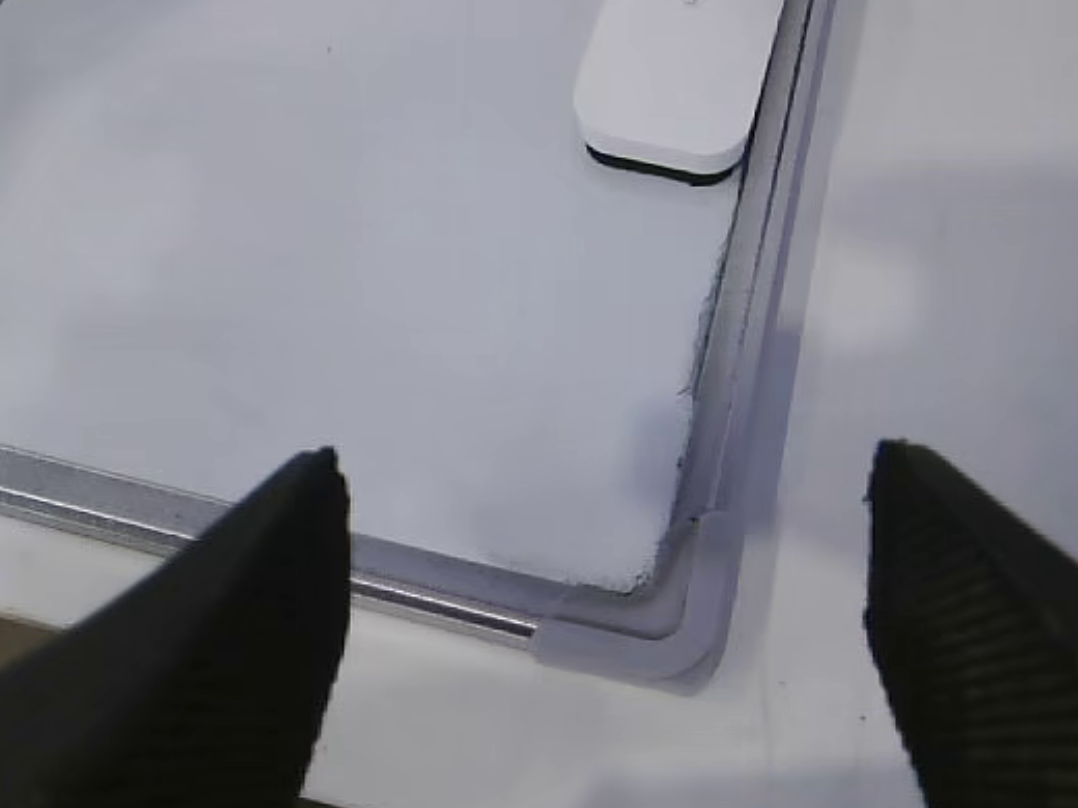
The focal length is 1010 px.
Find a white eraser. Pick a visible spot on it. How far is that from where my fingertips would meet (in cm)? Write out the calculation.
Where the fingertips would meet: at (604, 511), depth ≈ 12.1 cm
White eraser: at (672, 75), depth ≈ 34.8 cm
Forward = object depth - fingertip depth = 34.8 - 12.1 = 22.7 cm
Right of the fingertips ≈ 2.1 cm
Down from the fingertips ≈ -10.2 cm
Distance = √(forward² + right² + down²) = √(22.7² + 2.1² + (-10.2)²) = 25.0 cm
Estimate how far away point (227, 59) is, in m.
0.390
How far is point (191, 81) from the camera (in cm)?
38.4
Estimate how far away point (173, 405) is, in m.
0.316
